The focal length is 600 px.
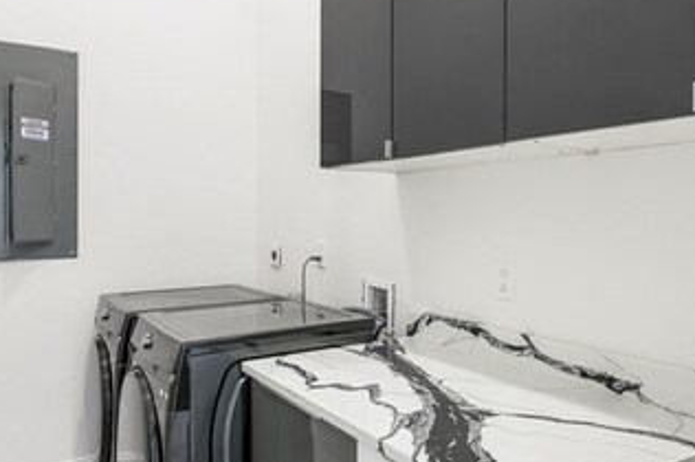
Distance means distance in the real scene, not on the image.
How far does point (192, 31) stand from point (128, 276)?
1.26 m

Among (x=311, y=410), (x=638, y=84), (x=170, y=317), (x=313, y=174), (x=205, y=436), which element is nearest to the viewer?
(x=638, y=84)

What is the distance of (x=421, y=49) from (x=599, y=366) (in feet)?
3.04

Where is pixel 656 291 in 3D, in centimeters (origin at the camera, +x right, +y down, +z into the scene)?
(72, 14, 132)

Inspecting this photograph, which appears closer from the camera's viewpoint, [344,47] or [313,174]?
[344,47]

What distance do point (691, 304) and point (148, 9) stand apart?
2.77m

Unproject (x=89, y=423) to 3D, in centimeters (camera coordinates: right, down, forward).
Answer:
(-117, 89, 292)

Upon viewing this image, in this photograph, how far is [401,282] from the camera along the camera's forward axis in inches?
84.7

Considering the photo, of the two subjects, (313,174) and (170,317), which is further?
(313,174)

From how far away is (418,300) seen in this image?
2.07 meters

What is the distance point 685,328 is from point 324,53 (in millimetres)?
1395

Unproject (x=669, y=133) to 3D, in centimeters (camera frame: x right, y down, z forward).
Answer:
(66, -20, 114)

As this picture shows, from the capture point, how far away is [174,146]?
10.2 ft

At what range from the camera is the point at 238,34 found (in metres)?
3.24

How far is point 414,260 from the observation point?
2.09 meters

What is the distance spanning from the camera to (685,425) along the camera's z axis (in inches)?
46.7

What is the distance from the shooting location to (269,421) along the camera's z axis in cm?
167

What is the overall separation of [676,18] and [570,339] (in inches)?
35.2

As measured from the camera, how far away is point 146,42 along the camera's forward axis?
3.03 meters

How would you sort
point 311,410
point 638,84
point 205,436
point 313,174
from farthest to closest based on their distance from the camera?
point 313,174 → point 205,436 → point 311,410 → point 638,84

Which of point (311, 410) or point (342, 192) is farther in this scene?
point (342, 192)

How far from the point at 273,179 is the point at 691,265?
2200 millimetres

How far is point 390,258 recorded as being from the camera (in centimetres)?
221
